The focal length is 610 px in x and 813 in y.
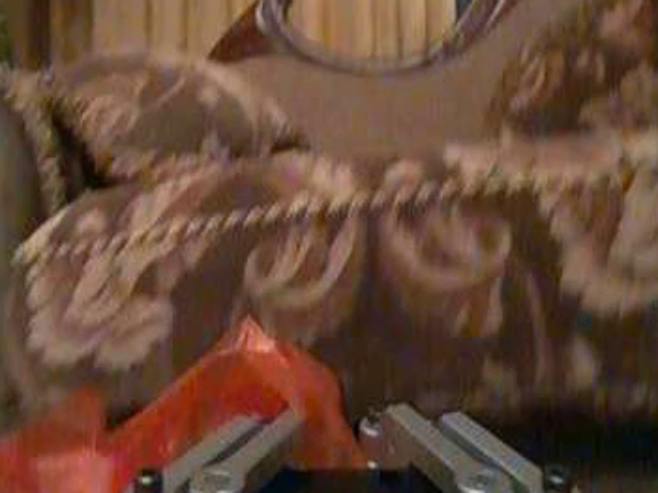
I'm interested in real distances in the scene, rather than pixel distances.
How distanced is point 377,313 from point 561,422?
0.20 metres

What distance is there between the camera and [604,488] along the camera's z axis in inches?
27.80

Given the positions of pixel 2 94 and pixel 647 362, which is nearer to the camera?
pixel 647 362

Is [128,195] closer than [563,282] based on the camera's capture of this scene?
No

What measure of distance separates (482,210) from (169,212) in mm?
360

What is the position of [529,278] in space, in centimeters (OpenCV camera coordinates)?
(20.2, 2.4, 63.0)

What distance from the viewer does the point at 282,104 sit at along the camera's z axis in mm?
1598

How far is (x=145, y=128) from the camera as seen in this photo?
2.782 feet

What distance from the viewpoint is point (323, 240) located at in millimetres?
674

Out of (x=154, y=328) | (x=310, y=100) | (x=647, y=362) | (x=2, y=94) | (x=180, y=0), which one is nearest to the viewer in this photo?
(x=647, y=362)

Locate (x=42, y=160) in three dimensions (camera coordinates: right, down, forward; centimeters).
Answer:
(-41.1, -9.2, 84.6)

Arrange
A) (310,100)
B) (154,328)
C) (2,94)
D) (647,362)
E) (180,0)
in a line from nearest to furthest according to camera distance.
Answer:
(647,362), (154,328), (2,94), (310,100), (180,0)

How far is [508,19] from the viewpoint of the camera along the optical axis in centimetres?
156.1

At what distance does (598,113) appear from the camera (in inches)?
46.93

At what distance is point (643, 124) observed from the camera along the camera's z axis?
3.839 ft

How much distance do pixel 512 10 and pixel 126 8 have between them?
4.813ft

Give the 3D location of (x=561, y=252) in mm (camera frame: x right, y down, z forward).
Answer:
(234, 4, 628)

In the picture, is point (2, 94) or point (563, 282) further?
point (2, 94)

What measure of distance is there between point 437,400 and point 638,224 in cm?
23.9

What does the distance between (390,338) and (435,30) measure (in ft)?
5.25

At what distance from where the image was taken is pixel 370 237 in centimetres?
66.6

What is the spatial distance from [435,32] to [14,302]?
166.1 centimetres

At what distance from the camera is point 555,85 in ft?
4.07
